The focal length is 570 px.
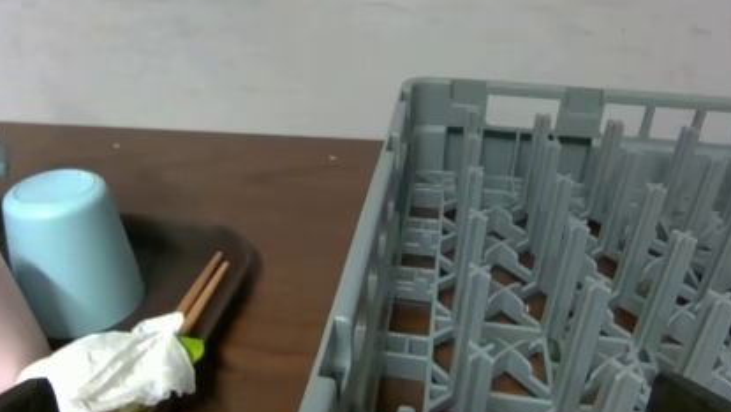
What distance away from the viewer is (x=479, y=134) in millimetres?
487

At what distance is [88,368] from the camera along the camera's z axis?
0.265 m

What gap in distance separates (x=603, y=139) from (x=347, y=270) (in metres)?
0.306

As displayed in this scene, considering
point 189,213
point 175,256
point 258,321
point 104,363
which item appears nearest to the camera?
point 104,363

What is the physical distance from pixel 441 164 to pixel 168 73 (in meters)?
0.304

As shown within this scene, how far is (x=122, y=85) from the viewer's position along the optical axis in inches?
23.70

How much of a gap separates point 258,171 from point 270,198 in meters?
0.054

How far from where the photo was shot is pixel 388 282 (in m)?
0.337

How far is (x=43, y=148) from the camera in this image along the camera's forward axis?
57.5cm

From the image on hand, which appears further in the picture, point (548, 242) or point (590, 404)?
point (548, 242)

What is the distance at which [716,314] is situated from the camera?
259 millimetres

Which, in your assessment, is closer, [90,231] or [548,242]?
[90,231]

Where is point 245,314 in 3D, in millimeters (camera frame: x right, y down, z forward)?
(-77, 70, 367)

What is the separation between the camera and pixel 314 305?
377 millimetres

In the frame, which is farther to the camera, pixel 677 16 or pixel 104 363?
pixel 677 16

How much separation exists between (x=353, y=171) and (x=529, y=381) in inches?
11.40

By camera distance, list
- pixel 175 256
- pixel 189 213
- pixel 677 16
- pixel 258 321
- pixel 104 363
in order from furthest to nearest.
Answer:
pixel 677 16 > pixel 189 213 > pixel 175 256 > pixel 258 321 > pixel 104 363

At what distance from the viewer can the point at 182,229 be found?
0.441 meters

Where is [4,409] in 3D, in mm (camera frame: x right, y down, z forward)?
(-52, 29, 80)

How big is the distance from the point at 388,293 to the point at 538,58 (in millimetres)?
331

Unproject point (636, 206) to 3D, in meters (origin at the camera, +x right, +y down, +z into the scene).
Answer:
(0.212, 0.001, 0.449)

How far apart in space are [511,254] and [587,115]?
143mm

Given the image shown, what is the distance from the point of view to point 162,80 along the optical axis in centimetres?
59.7
